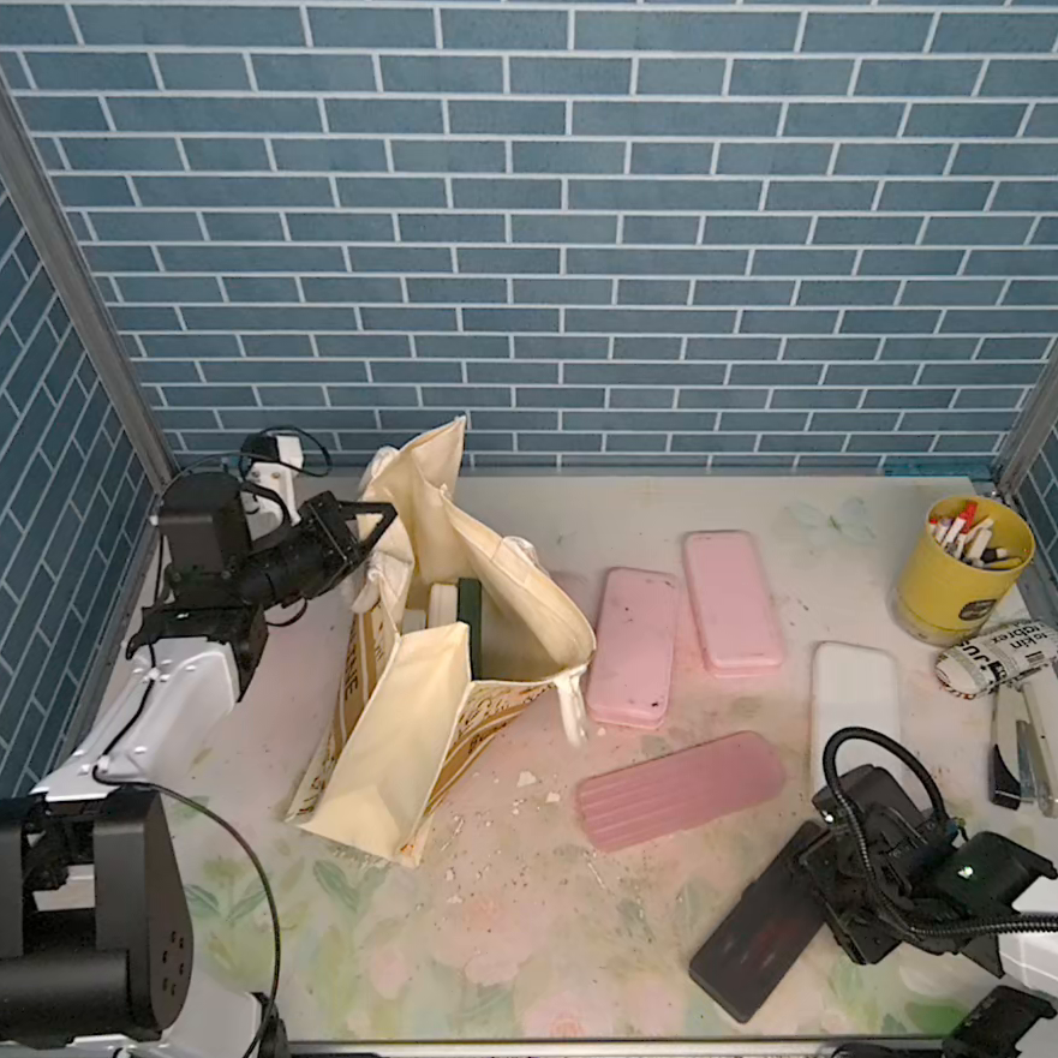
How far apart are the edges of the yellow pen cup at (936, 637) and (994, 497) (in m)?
0.171
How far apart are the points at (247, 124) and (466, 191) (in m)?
0.228
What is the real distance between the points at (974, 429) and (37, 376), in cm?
117.8
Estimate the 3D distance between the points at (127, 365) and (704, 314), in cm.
72.3
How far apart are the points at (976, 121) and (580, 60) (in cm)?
40.9
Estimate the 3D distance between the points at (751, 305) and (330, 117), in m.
0.514
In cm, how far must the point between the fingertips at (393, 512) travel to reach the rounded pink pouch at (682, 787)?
42.4
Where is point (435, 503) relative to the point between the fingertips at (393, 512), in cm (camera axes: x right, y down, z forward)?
4.2, -0.8, -1.0
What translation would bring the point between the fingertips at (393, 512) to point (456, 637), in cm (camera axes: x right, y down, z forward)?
7.4, 10.9, -11.3
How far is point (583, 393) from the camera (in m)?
1.161
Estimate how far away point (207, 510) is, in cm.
65.3
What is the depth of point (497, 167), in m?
0.932
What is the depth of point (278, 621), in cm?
76.8
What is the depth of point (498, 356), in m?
1.122
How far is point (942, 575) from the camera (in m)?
0.966
